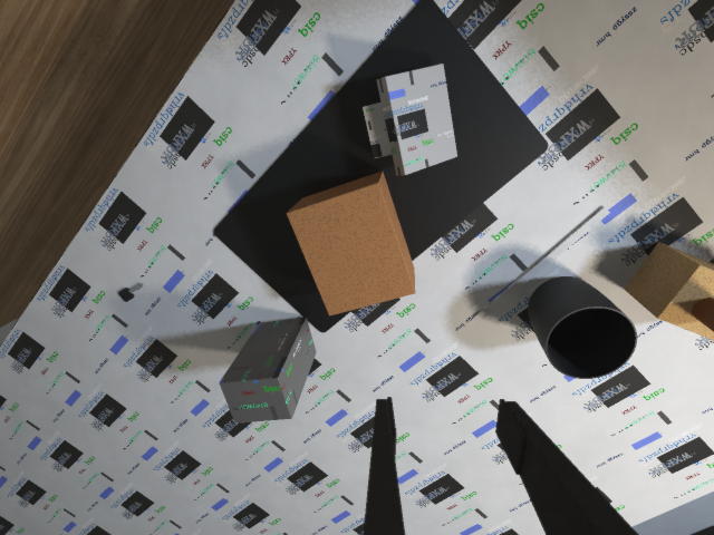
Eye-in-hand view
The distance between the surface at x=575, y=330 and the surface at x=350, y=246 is 32.8 cm.
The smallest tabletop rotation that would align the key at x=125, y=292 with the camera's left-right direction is 32 degrees.
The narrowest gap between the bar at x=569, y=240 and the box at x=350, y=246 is 10.8 cm.
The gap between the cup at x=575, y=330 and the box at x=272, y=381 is 29.6 cm.
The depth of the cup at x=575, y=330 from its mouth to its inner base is 8.9 cm.
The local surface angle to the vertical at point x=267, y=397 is 90 degrees.
